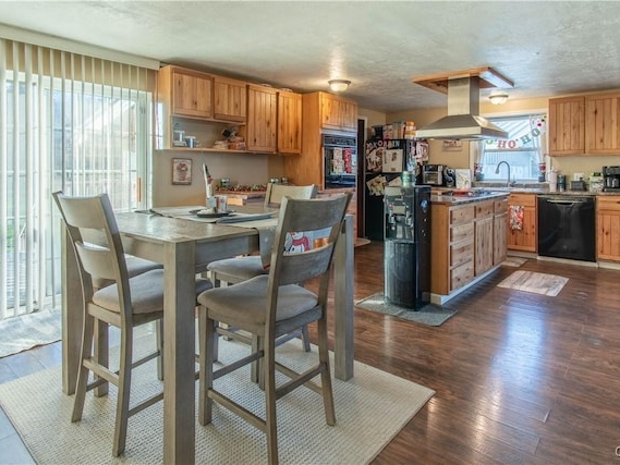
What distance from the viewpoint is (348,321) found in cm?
238

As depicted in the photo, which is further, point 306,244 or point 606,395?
point 306,244

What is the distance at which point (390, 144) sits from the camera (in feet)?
23.3

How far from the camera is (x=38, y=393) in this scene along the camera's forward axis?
222 centimetres

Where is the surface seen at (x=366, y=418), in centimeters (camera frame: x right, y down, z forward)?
(27, 87, 202)

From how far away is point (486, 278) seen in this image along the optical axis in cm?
478

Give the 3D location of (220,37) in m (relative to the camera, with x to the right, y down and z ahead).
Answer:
(-0.74, -1.61, 3.57)

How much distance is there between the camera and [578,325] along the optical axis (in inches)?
130

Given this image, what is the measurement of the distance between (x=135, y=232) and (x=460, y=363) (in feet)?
6.59

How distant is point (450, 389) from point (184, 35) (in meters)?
3.25

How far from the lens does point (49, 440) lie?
6.02 ft

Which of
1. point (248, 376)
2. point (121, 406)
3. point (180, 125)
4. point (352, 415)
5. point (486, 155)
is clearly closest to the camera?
point (121, 406)

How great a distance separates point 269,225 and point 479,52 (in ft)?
10.3

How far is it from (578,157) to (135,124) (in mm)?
5704

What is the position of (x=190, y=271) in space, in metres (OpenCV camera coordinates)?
(-0.44, 0.14, 1.58)

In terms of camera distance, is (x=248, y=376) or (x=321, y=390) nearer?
(x=321, y=390)

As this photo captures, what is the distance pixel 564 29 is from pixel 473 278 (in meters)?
2.25

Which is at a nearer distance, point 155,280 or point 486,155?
point 155,280

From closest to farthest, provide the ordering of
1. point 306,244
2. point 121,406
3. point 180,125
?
point 121,406, point 306,244, point 180,125

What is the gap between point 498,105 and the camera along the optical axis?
6.48 meters

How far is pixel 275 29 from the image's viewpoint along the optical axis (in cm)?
337

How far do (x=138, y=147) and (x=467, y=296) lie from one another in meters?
3.49

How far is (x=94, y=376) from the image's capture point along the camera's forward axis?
236cm
